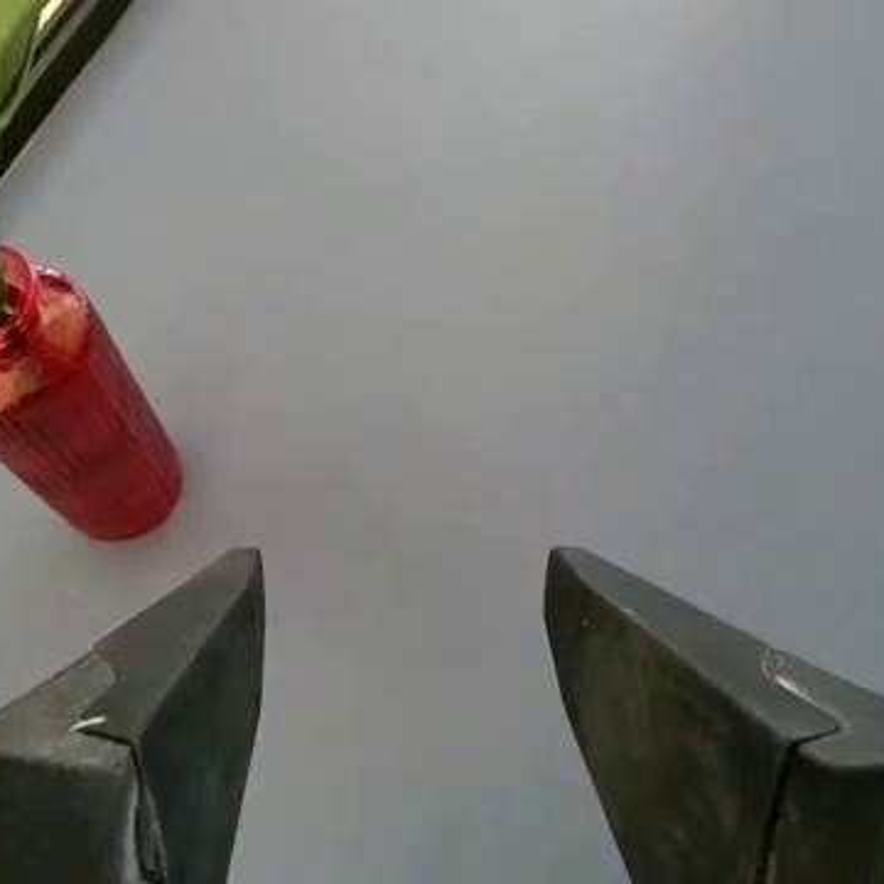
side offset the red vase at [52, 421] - left by 9 cm
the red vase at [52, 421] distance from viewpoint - 23 cm
